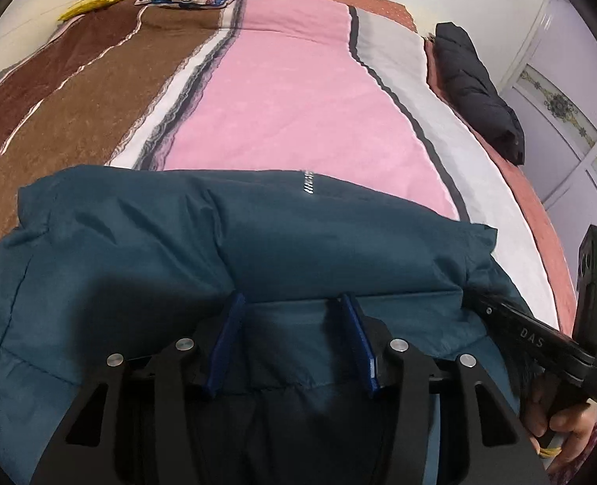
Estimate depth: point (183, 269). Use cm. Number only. 11.2
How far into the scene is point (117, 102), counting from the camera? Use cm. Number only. 21.5
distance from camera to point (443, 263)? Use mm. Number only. 155
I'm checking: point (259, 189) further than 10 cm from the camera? yes
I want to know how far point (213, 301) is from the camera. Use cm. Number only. 11.2
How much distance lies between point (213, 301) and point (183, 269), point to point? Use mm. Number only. 22
